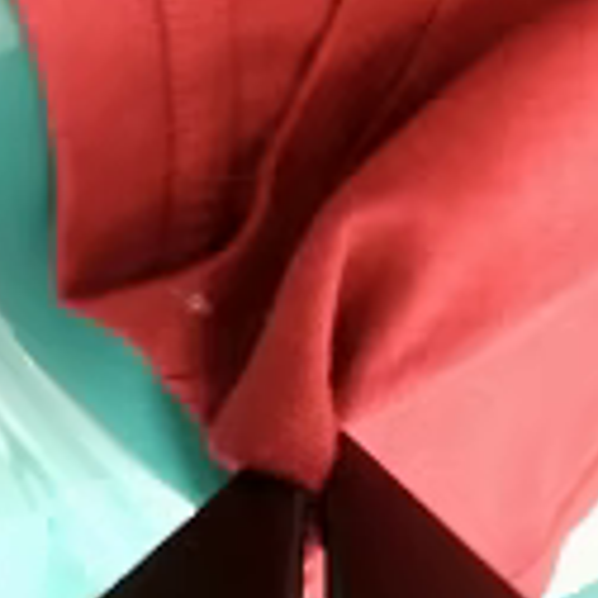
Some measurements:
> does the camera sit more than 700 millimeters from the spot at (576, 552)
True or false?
false
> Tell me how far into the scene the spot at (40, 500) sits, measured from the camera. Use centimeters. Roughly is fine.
roughly 22 centimeters
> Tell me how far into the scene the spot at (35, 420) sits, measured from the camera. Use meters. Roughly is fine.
roughly 0.21 meters
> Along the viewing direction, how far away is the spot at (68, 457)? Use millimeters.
roughly 218 millimeters
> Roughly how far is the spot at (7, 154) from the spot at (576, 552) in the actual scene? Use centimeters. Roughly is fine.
roughly 28 centimeters
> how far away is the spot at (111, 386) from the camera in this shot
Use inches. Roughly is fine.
roughly 8 inches
